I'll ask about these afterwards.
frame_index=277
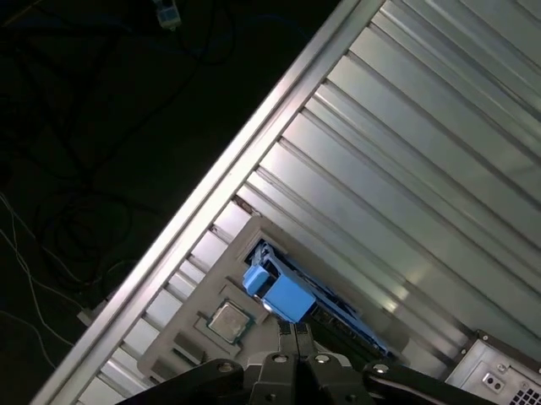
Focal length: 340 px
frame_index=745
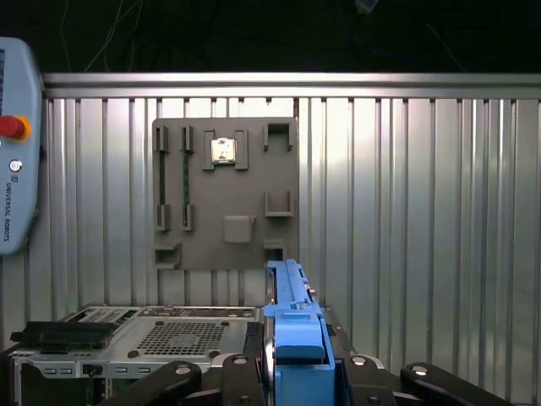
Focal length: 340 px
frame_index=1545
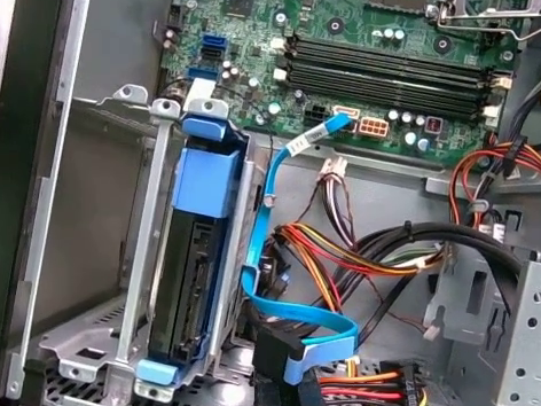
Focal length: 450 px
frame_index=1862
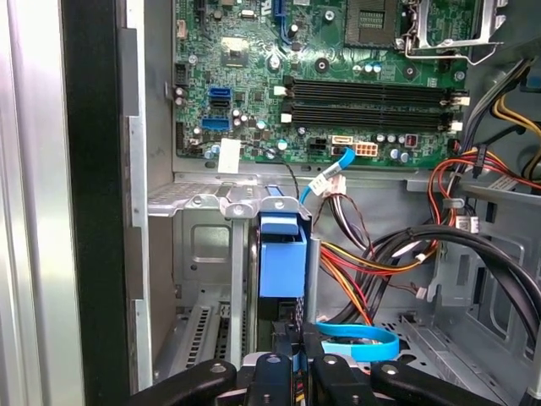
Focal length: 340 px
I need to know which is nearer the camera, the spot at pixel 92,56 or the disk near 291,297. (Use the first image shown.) Out of the spot at pixel 92,56 and the disk near 291,297, closest to the camera is the disk near 291,297.
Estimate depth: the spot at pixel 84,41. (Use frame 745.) The distance from the camera to the spot at pixel 84,41 is 1.286 metres.
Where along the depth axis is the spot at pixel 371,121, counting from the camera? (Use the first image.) In camera coordinates, the spot at pixel 371,121 has a depth of 0.363 metres.
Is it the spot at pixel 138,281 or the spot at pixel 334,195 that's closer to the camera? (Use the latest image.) Comparing how far the spot at pixel 138,281 and the spot at pixel 334,195 are from the camera, the nearer is the spot at pixel 138,281.
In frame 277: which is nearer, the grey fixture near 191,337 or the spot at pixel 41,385 The nearer to the camera, of the grey fixture near 191,337 and the spot at pixel 41,385, is the grey fixture near 191,337.
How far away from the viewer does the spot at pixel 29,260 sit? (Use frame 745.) The distance between the lens and the spot at pixel 29,260 is 0.484 metres.
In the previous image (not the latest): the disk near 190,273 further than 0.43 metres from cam Nope.
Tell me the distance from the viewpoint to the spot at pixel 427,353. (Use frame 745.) Along the camera's viewing axis, the spot at pixel 427,353 is 0.486 metres out.
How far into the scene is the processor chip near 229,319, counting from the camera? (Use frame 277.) The processor chip near 229,319 has a depth from the camera of 0.338 metres.
